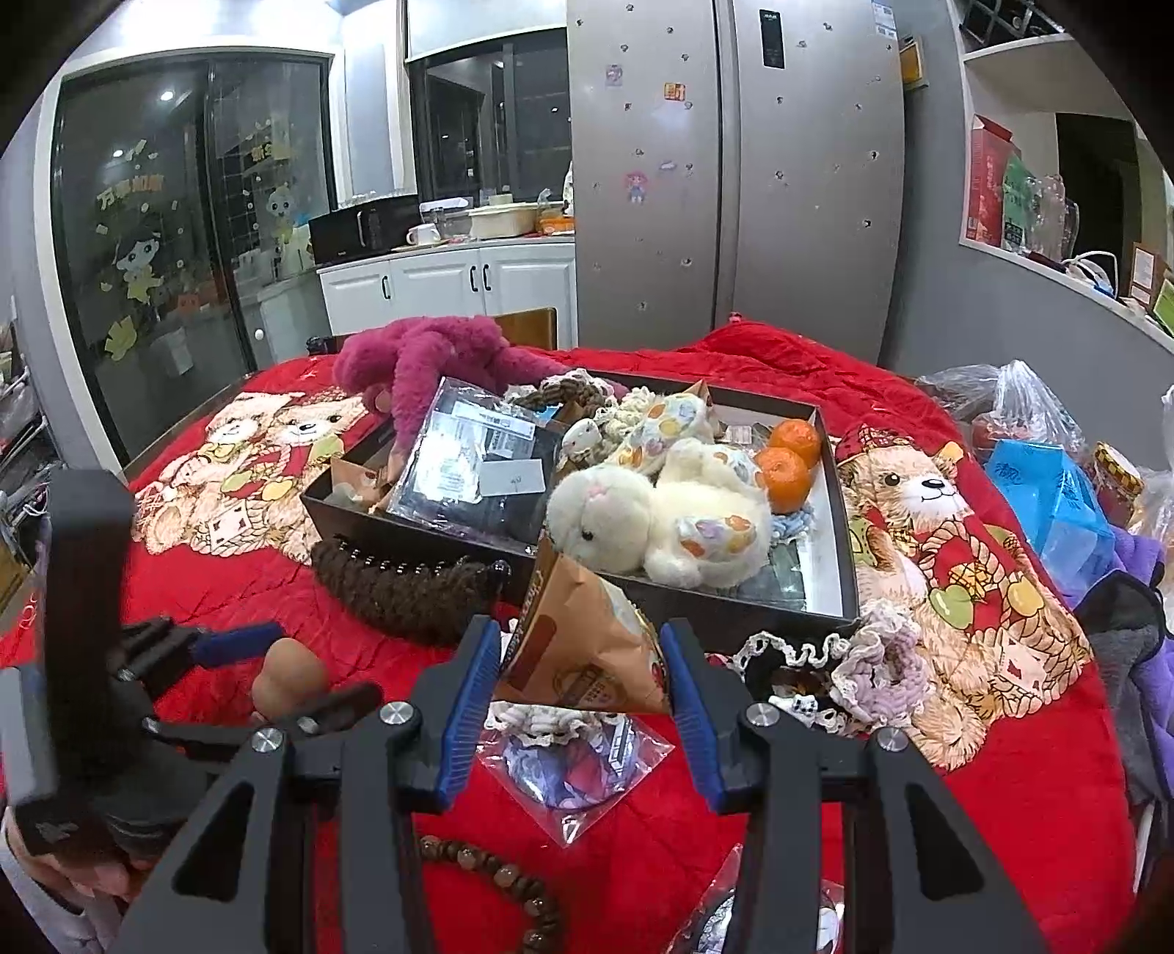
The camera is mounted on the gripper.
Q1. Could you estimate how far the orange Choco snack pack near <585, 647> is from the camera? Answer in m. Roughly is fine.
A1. 0.10

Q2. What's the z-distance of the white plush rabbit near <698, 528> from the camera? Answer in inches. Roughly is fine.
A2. 7

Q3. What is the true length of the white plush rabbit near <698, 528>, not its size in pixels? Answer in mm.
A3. 99

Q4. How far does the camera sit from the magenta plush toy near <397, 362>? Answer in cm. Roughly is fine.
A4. 23

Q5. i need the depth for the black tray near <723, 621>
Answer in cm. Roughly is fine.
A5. 18

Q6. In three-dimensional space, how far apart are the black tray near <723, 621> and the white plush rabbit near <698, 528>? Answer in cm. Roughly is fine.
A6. 4

